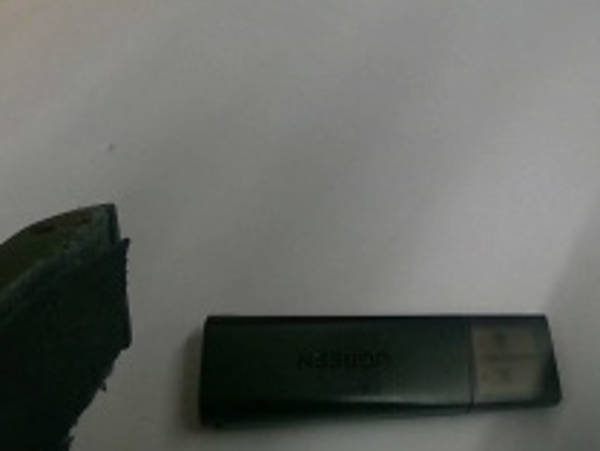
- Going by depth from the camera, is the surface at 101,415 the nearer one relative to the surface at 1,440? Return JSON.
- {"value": false}
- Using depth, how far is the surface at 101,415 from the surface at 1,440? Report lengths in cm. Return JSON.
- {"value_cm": 5.1}
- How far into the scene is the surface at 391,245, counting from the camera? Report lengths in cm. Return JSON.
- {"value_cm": 12.9}
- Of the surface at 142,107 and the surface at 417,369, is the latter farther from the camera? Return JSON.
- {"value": false}
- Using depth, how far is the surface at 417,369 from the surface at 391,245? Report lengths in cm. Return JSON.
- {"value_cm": 2.9}
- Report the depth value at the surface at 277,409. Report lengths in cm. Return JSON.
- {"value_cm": 10.8}
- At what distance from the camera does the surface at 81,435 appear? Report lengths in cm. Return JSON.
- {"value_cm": 11.6}
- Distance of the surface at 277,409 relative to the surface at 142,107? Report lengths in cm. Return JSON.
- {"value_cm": 7.6}
